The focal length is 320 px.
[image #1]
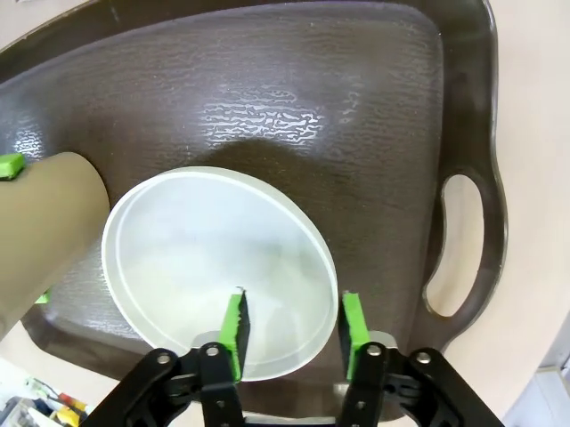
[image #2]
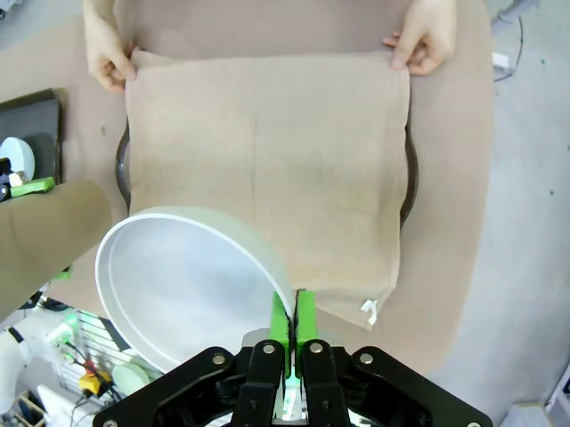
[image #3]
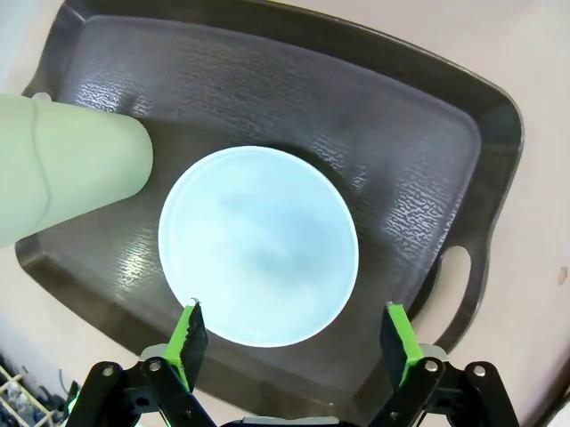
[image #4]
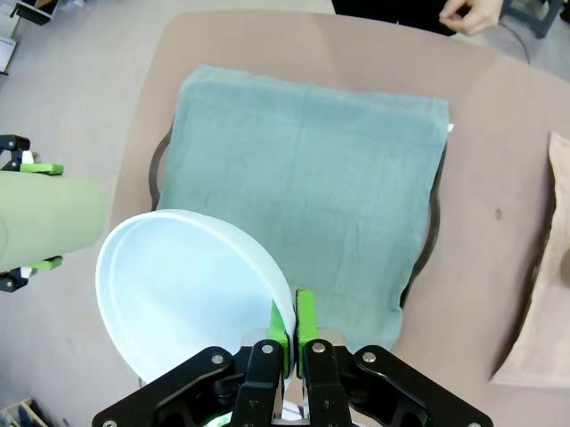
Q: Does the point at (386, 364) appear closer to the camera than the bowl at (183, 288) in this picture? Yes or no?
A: yes
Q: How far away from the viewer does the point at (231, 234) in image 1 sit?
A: 15.6 cm
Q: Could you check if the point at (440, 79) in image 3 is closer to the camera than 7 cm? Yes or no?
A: no
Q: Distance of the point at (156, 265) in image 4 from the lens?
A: 16.4 cm
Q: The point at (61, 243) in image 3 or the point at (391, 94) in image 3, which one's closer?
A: the point at (391, 94) in image 3
